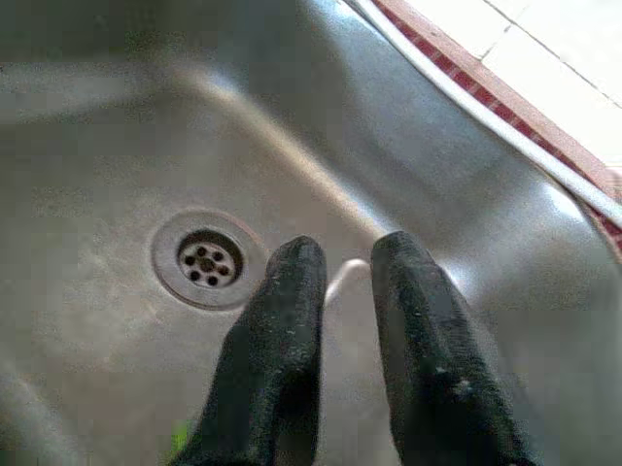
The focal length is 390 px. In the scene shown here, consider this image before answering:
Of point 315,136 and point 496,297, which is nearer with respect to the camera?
point 496,297

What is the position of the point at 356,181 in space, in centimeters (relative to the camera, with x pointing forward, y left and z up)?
(35.3, -4.2, 4.1)

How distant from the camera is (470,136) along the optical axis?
28.3 centimetres

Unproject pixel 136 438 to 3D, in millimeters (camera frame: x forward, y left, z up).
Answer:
(205, 91, -111)

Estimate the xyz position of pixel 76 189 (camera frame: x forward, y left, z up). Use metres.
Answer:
(0.266, 0.159, 0.025)

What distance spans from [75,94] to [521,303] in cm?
36.0

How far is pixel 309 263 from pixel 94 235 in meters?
0.22

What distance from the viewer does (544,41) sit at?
314 mm

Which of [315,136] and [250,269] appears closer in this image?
[250,269]

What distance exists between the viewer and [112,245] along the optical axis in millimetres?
258

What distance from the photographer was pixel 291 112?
0.36 metres

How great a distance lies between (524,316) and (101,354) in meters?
0.26

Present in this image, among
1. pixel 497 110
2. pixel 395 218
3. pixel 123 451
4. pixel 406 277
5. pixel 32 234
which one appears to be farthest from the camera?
pixel 395 218

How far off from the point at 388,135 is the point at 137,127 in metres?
0.20

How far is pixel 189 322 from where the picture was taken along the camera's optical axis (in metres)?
0.25

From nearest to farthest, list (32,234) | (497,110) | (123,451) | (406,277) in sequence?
1. (406,277)
2. (123,451)
3. (32,234)
4. (497,110)

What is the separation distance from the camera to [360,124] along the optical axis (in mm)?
327

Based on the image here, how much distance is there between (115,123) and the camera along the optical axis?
30.8 cm

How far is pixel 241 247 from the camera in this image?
0.30m

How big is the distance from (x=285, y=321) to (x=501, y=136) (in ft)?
0.85

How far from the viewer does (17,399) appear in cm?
19.4

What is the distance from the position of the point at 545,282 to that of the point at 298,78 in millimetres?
248

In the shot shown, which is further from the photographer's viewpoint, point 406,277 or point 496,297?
point 496,297
